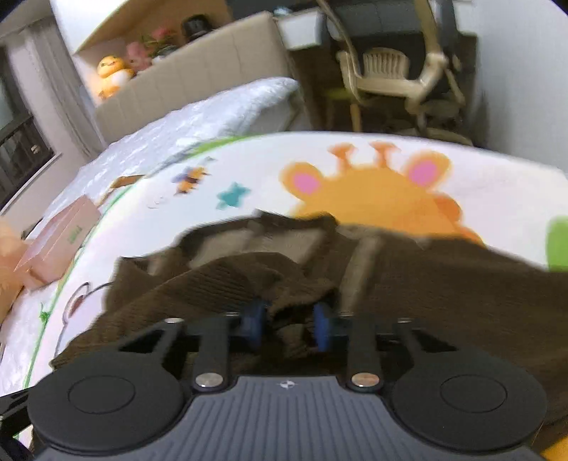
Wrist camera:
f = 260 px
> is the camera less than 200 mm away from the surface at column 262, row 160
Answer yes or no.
no
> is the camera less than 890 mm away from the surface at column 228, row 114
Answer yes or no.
yes
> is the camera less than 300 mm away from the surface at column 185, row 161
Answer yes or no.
no
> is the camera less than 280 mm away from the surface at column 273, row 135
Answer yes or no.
no
